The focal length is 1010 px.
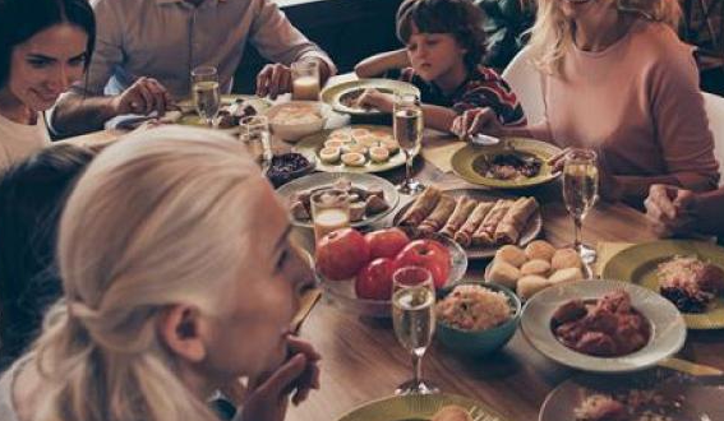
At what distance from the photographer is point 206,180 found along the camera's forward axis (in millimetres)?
1144

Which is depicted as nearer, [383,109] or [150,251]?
[150,251]

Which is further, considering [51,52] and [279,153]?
[279,153]

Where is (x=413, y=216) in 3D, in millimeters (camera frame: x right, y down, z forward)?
(107, 12, 2106)

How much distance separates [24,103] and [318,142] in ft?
2.43

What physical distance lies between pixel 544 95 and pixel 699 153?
55 centimetres

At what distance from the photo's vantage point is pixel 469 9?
9.50ft

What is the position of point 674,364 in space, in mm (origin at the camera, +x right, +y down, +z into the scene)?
(504, 249, 1607)

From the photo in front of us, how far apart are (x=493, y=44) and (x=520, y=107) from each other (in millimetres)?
1155

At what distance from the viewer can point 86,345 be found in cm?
115

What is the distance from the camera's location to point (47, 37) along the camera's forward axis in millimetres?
2183

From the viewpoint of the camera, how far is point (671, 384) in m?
1.53

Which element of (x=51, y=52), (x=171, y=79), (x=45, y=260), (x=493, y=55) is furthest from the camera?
(x=493, y=55)

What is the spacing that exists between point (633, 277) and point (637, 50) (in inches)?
33.0

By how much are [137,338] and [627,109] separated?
1685 mm

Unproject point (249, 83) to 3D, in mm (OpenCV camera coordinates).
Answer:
(-459, -524, 4178)

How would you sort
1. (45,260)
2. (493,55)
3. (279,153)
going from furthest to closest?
1. (493,55)
2. (279,153)
3. (45,260)

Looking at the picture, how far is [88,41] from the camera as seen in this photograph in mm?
2299

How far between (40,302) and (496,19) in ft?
9.36

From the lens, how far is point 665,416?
58.2 inches

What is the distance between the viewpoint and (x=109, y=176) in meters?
1.12

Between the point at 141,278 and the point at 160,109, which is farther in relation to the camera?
the point at 160,109

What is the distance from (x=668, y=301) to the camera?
1.70 meters
